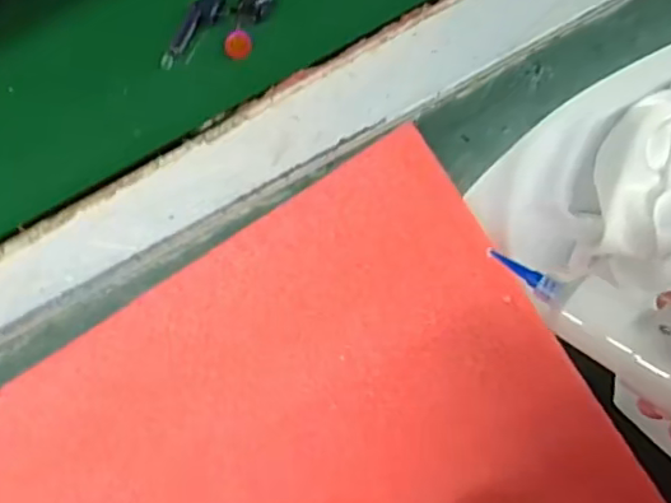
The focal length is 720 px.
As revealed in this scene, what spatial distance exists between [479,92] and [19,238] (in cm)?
22.7

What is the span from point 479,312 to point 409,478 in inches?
3.16

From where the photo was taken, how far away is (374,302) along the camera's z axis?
32.5 cm

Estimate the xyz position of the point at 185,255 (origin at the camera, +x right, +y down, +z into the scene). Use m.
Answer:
(-0.071, 0.002, 0.334)

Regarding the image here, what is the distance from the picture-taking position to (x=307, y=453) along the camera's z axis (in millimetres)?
323

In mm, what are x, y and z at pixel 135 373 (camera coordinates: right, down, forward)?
(-90, 55, 323)

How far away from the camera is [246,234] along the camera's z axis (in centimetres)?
32.5

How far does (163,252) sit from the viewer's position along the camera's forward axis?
0.334m

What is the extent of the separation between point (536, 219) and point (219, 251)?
0.144 meters

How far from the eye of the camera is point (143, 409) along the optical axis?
322 millimetres

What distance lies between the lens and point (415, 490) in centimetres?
32.5

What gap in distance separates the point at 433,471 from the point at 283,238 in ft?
0.406

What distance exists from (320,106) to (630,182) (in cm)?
14.0

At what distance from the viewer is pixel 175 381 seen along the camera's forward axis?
32.2cm

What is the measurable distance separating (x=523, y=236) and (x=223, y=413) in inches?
6.18

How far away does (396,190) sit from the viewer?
12.77 inches

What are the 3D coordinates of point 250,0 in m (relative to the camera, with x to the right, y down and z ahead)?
(-0.040, -0.117, 0.330)

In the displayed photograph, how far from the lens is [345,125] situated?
1.102 feet
